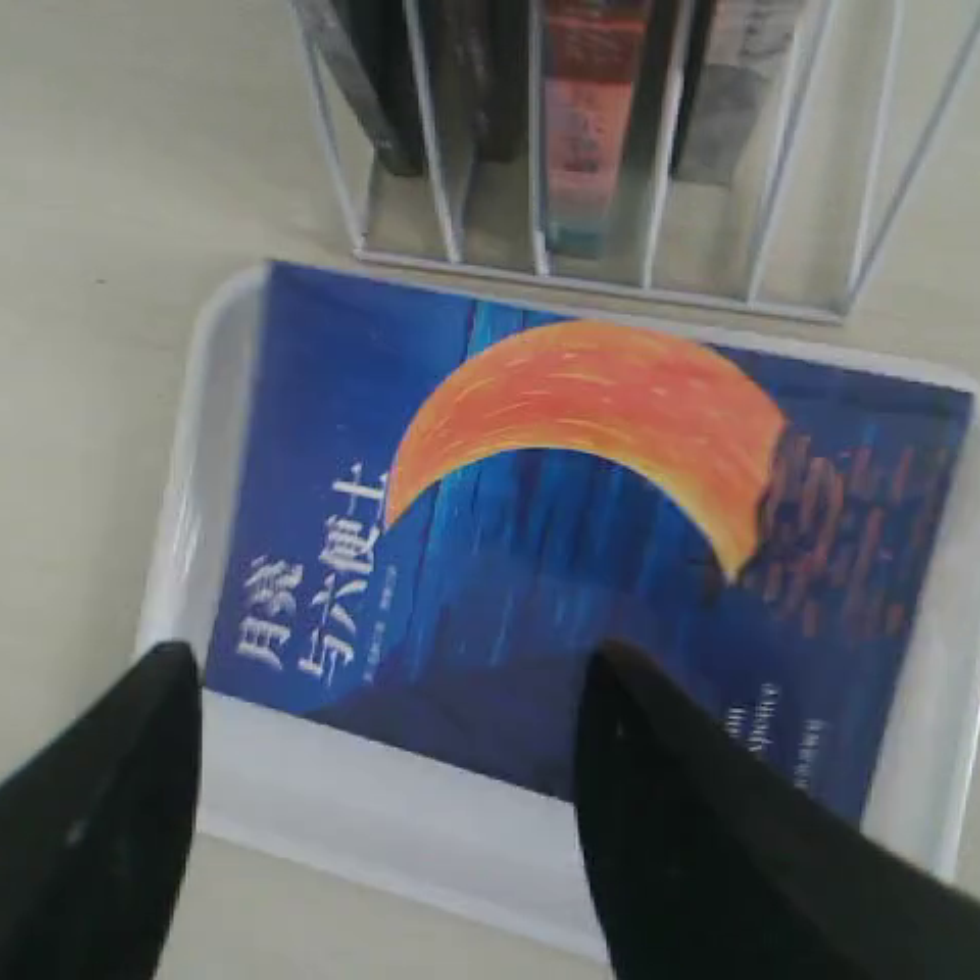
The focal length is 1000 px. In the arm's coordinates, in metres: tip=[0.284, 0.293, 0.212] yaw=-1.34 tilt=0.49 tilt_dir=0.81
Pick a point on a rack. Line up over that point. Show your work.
Rack: at (607, 286)
Spot straight below the gripper: (565, 577)
Error right in the picture ≈ 0.011 m
Error up in the picture ≈ 0.095 m
Picture right, in the arm's axes = (cos(yaw), sin(yaw)) = (cos(-1.34), sin(-1.34)) = (0.229, -0.973)
Picture up, in the arm's axes = (-sin(yaw), cos(yaw)) = (0.973, 0.229)
Move = error right × picture right + error up × picture up = 0.011 × (0.229, -0.973) + 0.095 × (0.973, 0.229) = (0.095, 0.011) m
New position = tip + move = (0.284, 0.293) + (0.095, 0.011) = (0.379, 0.304) m
Distance to move = √(0.095² + 0.011²) = 0.096 m
Lined up already (within 0.02 m)? 0.096 ≥ 0.02, so no
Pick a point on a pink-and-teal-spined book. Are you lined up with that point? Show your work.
Pink-and-teal-spined book: at (591, 105)
Spot straight below the gripper: (565, 577)
Error right in the picture ≈ 0.015 m
Error up in the picture ≈ 0.105 m
Picture right, in the arm's axes = (cos(yaw), sin(yaw)) = (cos(-1.34), sin(-1.34)) = (0.229, -0.973)
Picture up, in the arm's axes = (-sin(yaw), cos(yaw)) = (0.973, 0.229)
Move = error right × picture right + error up × picture up = 0.015 × (0.229, -0.973) + 0.105 × (0.973, 0.229) = (0.106, 0.009) m
New position = tip + move = (0.284, 0.293) + (0.106, 0.009) = (0.390, 0.302) m
Distance to move = √(0.106² + 0.009²) = 0.106 m
Lined up (within 0.02 m)? 0.106 ≥ 0.02, so no
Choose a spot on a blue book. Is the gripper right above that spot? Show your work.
Blue book: at (566, 531)
Spot straight below the gripper: (565, 577)
Error right in the picture ≈ 0.000 m
Error up in the picture ≈ 0.016 m
Picture right, in the arm's axes = (cos(yaw), sin(yaw)) = (cos(-1.34), sin(-1.34)) = (0.229, -0.973)
Picture up, in the arm's axes = (-sin(yaw), cos(yaw)) = (0.973, 0.229)
Move = error right × picture right + error up × picture up = 0.000 × (0.229, -0.973) + 0.016 × (0.973, 0.229) = (0.016, 0.004) m
New position = tip + move = (0.284, 0.293) + (0.016, 0.004) = (0.300, 0.297) m
Distance to move = √(0.016² + 0.004²) = 0.016 m
Lined up (within 0.02 m)? 0.016 < 0.02, so yes
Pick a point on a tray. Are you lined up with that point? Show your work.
Tray: at (344, 807)
Spot straight below the gripper: (565, 577)
Error right in the picture ≈ -0.073 m
Error up in the picture ≈ -0.078 m
Picture right, in the arm's axes = (cos(yaw), sin(yaw)) = (cos(-1.34), sin(-1.34)) = (0.229, -0.973)
Picture up, in the arm's axes = (-sin(yaw), cos(yaw)) = (0.973, 0.229)
Move = error right × picture right + error up × picture up = -0.073 × (0.229, -0.973) + (-0.078) × (0.973, 0.229) = (-0.093, 0.053) m
New position = tip + move = (0.284, 0.293) + (-0.093, 0.053) = (0.191, 0.346) m
Distance to move = √((-0.093)² + 0.053²) = 0.107 m
Lined up (within 0.02 m)? 0.107 ≥ 0.02, so no
